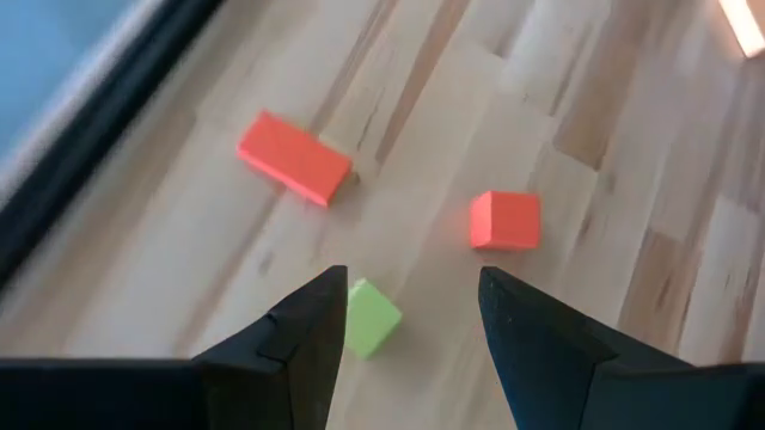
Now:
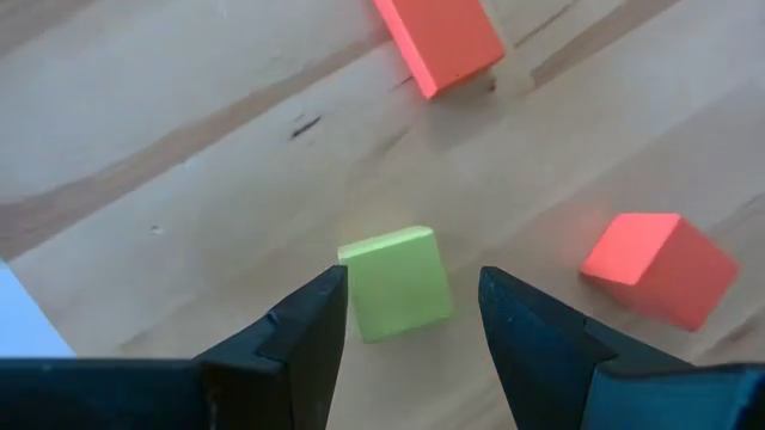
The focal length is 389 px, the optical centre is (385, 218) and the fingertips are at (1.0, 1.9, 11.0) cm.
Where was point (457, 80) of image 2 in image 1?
[335, 188]
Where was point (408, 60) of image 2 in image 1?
[301, 193]
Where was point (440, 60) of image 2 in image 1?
[318, 184]
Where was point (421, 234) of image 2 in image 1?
[361, 284]
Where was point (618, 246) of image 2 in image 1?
[479, 222]
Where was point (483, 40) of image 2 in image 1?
[333, 160]
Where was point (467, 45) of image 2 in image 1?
[329, 169]
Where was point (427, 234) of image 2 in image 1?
[364, 283]
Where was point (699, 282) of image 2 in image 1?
[523, 219]
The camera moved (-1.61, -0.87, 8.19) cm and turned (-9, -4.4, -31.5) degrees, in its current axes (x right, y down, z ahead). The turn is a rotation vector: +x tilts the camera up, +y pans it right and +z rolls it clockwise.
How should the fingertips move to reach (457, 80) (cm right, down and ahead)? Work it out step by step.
Same point in image 1: (335, 188)
Lens distortion: small
With the camera's turn undone = (335, 188) rotated by (9, 4.4, 31.5) degrees = (403, 114)
Disparity in x = 403 − 457 = -54 px
Pixels from centre = 403 − 385 = 18 px
Depth = (focal length × move right − pixels from centre × move ahead) / disparity = (389 × (-1.61) − 18 × 8.19) / (-54) = (-626.29 − 147.42) / (-54) = -773.71 / (-54) = 14.3 cm
Right of the camera = (x − centre x) × depth / focal length = (457 − 385) × 14.3 / 389 = 2.6 cm
Down from the camera = (y − centre y) × depth / focal length = (80 − 218) × 14.3 / 389 = -5.1 cm
Offset = (right, down, depth) − fingertips = (2.6, -5.1, 14.3) − (1.0, 1.9, 11.0) = (1.6, -7.0, 3.3) cm
Between the fingers? no
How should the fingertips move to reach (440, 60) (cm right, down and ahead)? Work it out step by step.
Same point in image 1: (318, 184)
Lens distortion: small
With the camera's turn undone = (318, 184) rotated by (9, 4.4, 31.5) degrees = (390, 102)
Disparity in x = 390 − 440 = -50 px
Pixels from centre = 390 − 385 = 5 px
Depth = (focal length × move right − pixels from centre × move ahead) / disparity = (389 × (-1.61) − 5 × 8.19) / (-50) = (-626.29 − 40.95) / (-50) = -667.24 / (-50) = 13.3 cm
Right of the camera = (x − centre x) × depth / focal length = (440 − 385) × 13.3 / 389 = 1.9 cm
Down from the camera = (y − centre y) × depth / focal length = (60 − 218) × 13.3 / 389 = -5.4 cm
Offset = (right, down, depth) − fingertips = (1.9, -5.4, 13.3) − (1.0, 1.9, 11.0) = (0.9, -7.3, 2.3) cm
Between the fingers? no
